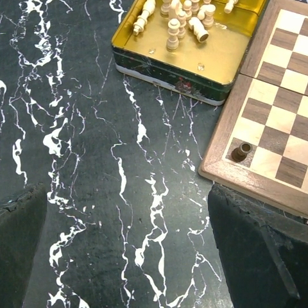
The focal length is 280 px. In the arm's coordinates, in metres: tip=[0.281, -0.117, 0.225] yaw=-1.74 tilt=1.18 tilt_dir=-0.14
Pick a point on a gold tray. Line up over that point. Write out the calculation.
Gold tray: pixel (172, 77)
Spot straight below the gripper: (142, 221)
Gap right in the picture ≈ 0.045 m
Gap up in the picture ≈ 0.182 m
Picture right, in the arm's axes = (cos(yaw), sin(yaw)) = (cos(-1.74), sin(-1.74)) = (-0.168, -0.986)
Picture up, in the arm's axes = (-sin(yaw), cos(yaw)) = (0.986, -0.168)
Move = gap right * picture right + gap up * picture up = 0.045 * (-0.168, -0.986) + 0.182 * (0.986, -0.168) = (0.172, -0.075) m
Goal = tip + move = (0.281, -0.117) + (0.172, -0.075) = (0.453, -0.192) m
Length of the move = sqrt(0.172^2 + (-0.075)^2) = 0.188 m
Lined up to begin with (within 0.02 m)? 0.188 >= 0.02, so no
